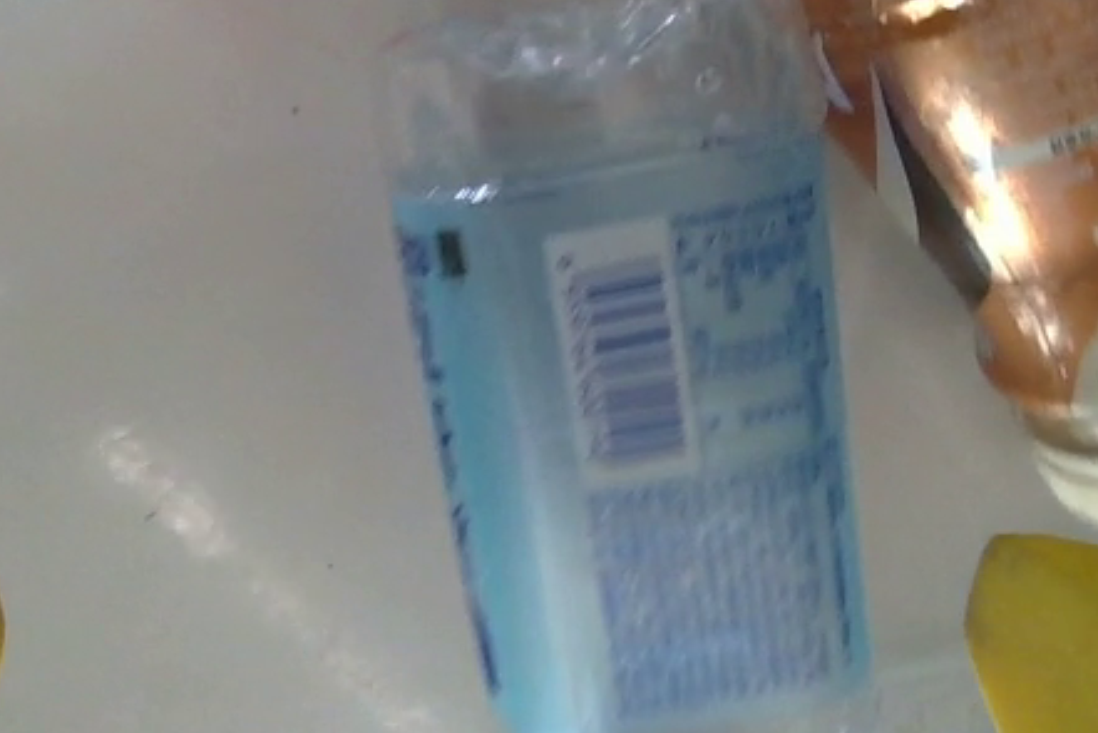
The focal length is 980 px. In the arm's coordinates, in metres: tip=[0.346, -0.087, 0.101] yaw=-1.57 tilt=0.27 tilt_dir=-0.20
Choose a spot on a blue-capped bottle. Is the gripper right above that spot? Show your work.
Blue-capped bottle: at (607, 182)
Spot straight below the gripper: (465, 455)
Error right in the picture ≈ 0.016 m
Error up in the picture ≈ 0.035 m
Picture right, in the arm's axes = (cos(yaw), sin(yaw)) = (cos(-1.57), sin(-1.57)) = (0.001, -1.000)
Picture up, in the arm's axes = (-sin(yaw), cos(yaw)) = (1.000, 0.001)
Move = error right × picture right + error up × picture up = 0.016 × (0.001, -1.000) + 0.035 × (1.000, 0.001) = (0.035, -0.016) m
New position = tip + move = (0.346, -0.087) + (0.035, -0.016) = (0.381, -0.103) m
Length of the move = √(0.035² + (-0.016)²) = 0.038 m
Lined up (within 0.02 m)? 0.038 ≥ 0.02, so no
